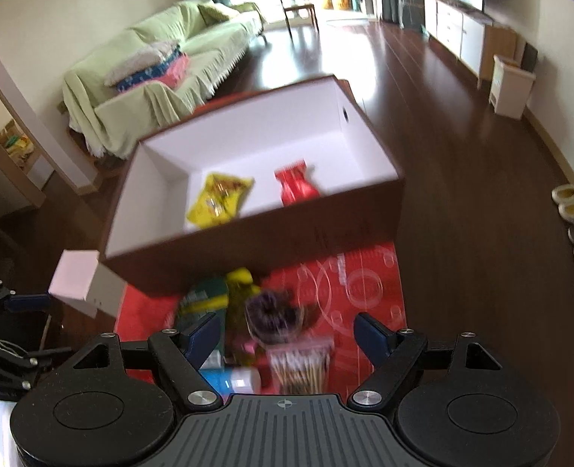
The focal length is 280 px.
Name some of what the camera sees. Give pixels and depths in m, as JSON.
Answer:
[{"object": "red packet", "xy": [296, 185], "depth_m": 0.386}, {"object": "green sofa", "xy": [164, 71], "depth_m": 1.404}, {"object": "small pink-white box", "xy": [78, 278], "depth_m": 0.867}, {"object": "yellow packet", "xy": [219, 199], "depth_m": 0.413}, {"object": "red mat", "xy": [360, 274], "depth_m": 0.317}]

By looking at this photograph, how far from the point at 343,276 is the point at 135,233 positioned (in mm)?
283

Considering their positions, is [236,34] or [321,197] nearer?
[321,197]

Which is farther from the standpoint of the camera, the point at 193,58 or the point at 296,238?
the point at 193,58

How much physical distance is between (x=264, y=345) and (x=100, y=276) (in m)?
0.919

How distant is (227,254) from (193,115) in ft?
0.806

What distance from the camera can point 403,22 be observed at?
8.488 ft

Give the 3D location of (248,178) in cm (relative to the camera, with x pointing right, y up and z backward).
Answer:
(-6.1, 8.7, -43.7)

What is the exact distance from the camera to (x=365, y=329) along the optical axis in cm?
11.3

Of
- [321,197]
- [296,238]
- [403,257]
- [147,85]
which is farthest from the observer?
[147,85]

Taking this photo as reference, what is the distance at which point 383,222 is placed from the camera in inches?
11.54

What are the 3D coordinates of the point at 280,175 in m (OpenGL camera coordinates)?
(-0.009, 0.085, -0.407)

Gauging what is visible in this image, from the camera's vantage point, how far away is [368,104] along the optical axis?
1.661m

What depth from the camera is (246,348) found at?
0.884 ft

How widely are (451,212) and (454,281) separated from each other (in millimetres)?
331

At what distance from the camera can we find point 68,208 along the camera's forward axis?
1.780 m

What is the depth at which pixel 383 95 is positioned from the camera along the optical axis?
5.590 feet

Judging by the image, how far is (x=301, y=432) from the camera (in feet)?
0.142
